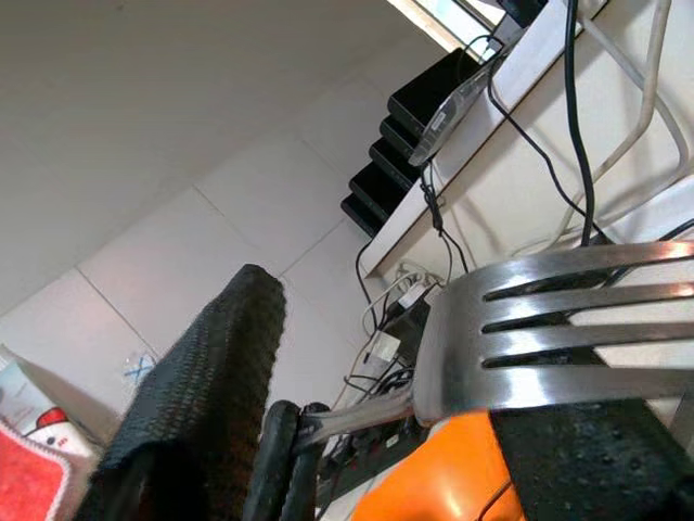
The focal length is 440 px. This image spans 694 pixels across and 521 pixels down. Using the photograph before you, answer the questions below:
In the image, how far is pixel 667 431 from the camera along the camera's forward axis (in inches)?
2.48

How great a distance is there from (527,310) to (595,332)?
0.44 inches

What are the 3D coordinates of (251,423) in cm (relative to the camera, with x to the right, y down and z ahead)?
(-1.6, 2.6, 6.7)

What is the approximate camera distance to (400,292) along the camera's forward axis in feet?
2.77

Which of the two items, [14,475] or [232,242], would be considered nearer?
[14,475]

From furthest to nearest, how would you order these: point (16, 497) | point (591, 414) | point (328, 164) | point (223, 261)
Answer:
point (328, 164), point (223, 261), point (16, 497), point (591, 414)

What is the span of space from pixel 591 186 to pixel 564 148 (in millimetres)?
98

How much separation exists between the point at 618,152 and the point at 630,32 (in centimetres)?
9.9

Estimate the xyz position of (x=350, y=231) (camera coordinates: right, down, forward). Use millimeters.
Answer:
(2, -54, 972)

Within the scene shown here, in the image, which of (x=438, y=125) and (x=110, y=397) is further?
(x=110, y=397)

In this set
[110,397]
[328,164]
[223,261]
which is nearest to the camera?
[110,397]

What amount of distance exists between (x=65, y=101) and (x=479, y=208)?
2.985 ft

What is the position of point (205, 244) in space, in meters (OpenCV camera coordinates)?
(-0.299, -0.023, 0.891)

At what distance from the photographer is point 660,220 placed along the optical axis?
430 mm

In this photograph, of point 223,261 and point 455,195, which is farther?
point 223,261

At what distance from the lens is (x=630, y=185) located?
44.3 centimetres

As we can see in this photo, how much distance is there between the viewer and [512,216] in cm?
58.4

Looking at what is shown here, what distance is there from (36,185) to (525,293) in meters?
1.04

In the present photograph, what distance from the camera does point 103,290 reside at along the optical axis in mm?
824

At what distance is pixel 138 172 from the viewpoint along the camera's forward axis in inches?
36.06

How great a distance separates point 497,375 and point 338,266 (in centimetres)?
86.5

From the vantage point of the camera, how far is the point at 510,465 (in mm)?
70

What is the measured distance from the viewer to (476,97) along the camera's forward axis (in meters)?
0.47
